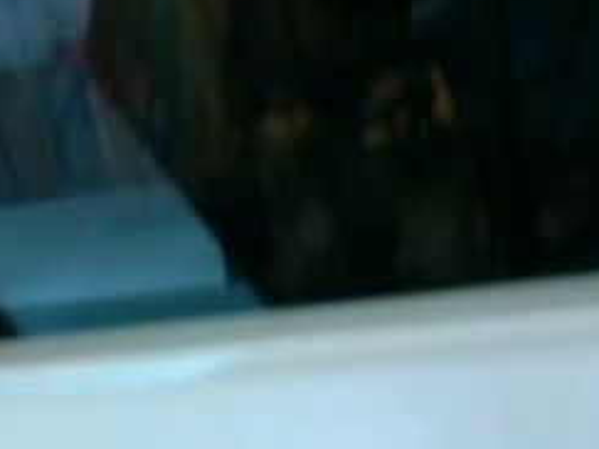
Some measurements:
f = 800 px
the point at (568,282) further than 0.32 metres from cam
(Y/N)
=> Y
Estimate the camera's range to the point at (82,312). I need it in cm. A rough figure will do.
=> 62 centimetres
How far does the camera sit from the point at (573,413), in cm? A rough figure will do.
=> 58 centimetres
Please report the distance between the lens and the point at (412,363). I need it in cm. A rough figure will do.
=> 58 centimetres
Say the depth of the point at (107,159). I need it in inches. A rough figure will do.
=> 23 inches
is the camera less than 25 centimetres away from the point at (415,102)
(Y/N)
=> N
